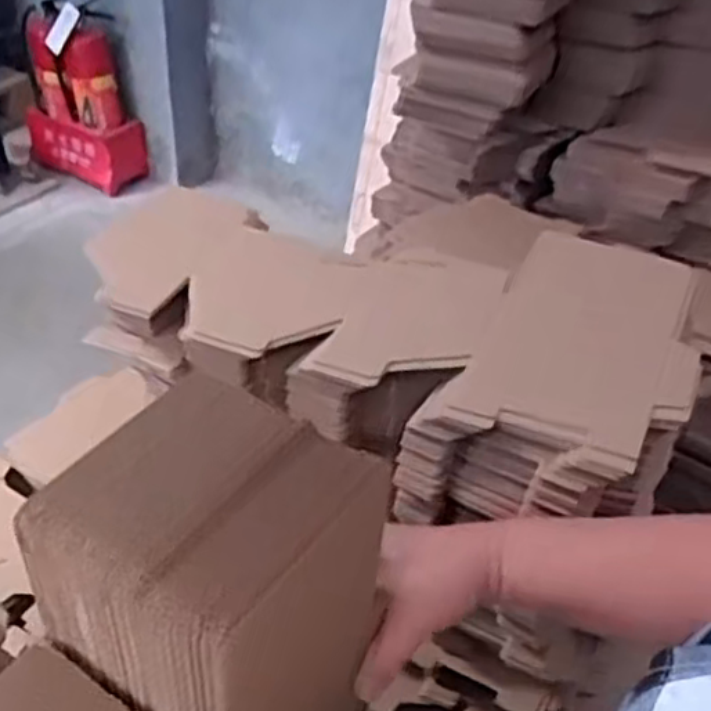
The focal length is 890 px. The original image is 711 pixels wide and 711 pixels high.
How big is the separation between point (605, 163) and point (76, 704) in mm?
671

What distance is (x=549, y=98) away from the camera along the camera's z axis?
0.859 meters

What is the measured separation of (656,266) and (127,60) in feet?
5.210

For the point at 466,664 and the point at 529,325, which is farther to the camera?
the point at 466,664

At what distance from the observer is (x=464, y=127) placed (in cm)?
88.1

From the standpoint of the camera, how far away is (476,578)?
45.3 cm

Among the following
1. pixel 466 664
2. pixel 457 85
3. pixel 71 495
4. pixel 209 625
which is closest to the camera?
pixel 209 625

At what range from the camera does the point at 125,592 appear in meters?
0.310

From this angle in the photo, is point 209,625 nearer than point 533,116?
Yes

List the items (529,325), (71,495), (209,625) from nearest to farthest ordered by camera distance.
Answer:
(209,625), (71,495), (529,325)

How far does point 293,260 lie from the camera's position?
0.665m

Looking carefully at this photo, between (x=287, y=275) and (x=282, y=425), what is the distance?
0.287m

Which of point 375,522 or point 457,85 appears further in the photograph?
point 457,85

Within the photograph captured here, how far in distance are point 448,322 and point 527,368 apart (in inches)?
2.58

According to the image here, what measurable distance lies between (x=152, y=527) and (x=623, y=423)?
11.72 inches

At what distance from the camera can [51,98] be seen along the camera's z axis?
82.00 inches

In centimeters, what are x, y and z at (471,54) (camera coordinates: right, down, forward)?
(9.5, -24.2, 81.9)

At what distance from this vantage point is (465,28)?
0.812m

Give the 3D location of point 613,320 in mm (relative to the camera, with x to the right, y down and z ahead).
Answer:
(166, -18, 602)

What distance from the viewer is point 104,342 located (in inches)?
25.53

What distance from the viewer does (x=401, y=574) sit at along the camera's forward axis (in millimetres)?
467

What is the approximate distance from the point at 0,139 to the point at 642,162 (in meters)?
1.767

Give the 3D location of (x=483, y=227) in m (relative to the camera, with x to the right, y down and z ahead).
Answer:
(0.115, -0.108, 0.857)
